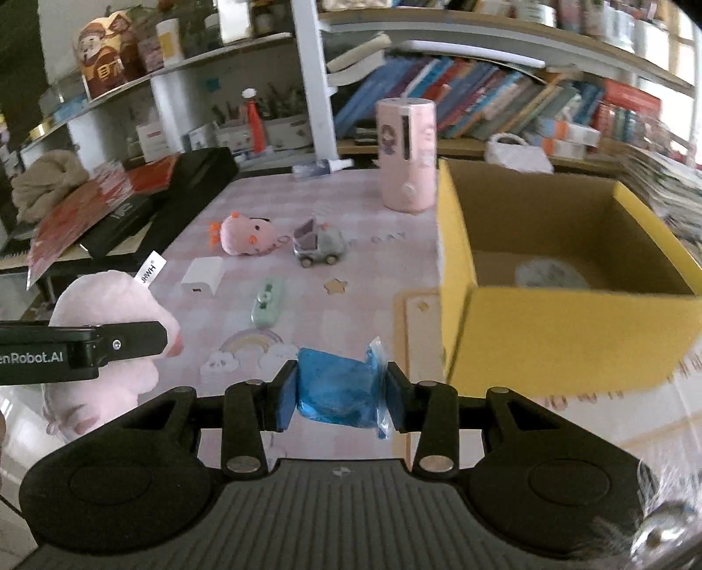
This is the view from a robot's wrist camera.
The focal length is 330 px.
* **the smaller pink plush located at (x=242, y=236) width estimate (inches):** 1.9
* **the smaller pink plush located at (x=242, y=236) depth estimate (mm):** 395
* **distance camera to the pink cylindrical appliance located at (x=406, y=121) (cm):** 37.1
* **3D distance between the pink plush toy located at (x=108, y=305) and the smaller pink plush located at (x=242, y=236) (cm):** 27.4
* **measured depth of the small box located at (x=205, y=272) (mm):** 364
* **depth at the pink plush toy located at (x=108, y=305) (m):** 0.132
